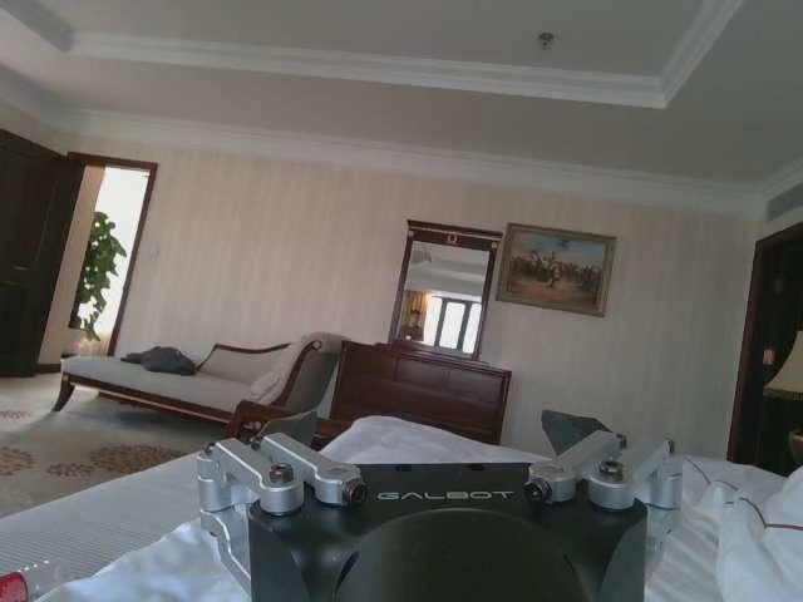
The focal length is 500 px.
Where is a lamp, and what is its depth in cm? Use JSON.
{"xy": [779, 388], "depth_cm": 221.8}
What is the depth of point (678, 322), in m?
3.473
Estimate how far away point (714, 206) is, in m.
3.517
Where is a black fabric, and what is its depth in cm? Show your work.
Position in the image: (168, 360)
Opposite edges: (127, 355), (193, 363)
Size in the image = √((193 − 127)² + (363 − 355)²) = 66 px
True size ≈ 51.4 cm
Distance from the camera = focal length × true size ÷ size in the image = 500 × 51.4 ÷ 66 = 389.4 cm
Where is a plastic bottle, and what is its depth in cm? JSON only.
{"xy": [34, 580], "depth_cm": 67.1}
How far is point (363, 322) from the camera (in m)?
3.837
